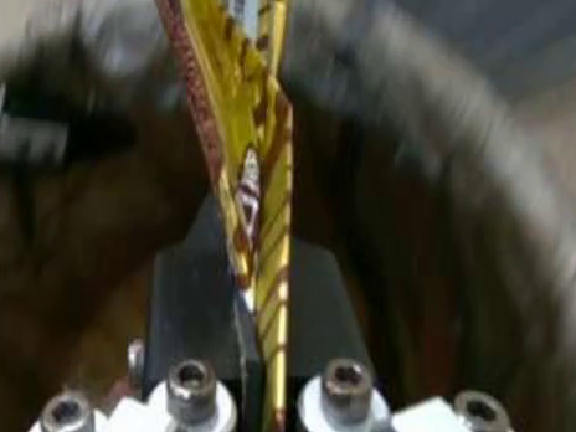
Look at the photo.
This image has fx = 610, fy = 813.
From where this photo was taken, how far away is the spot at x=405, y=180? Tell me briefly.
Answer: About 7.3 in from the camera.
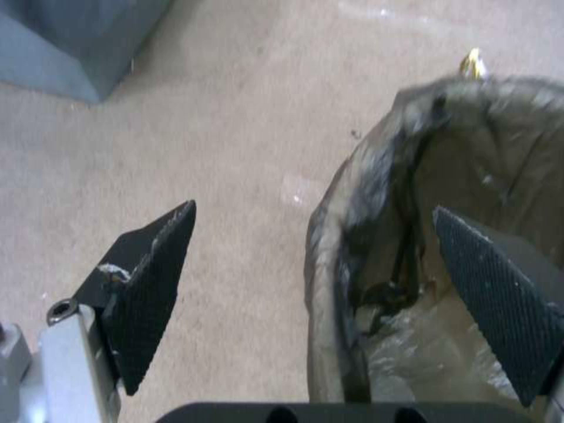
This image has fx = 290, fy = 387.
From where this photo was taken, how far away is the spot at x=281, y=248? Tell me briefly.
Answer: About 16.7 in from the camera.
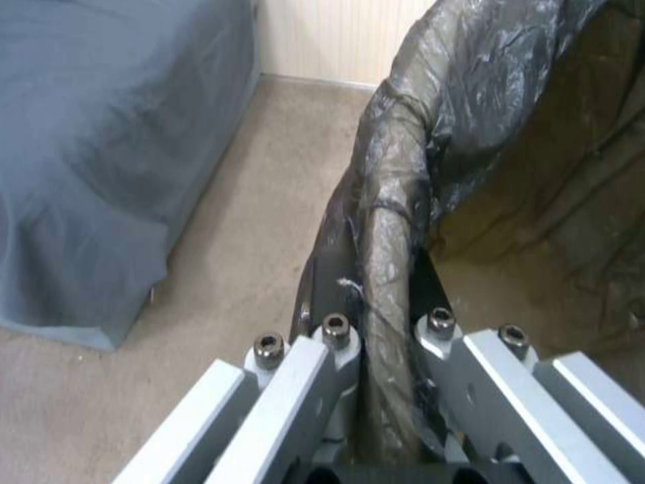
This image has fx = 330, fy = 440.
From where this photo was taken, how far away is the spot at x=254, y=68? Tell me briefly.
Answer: About 36.6 in from the camera.
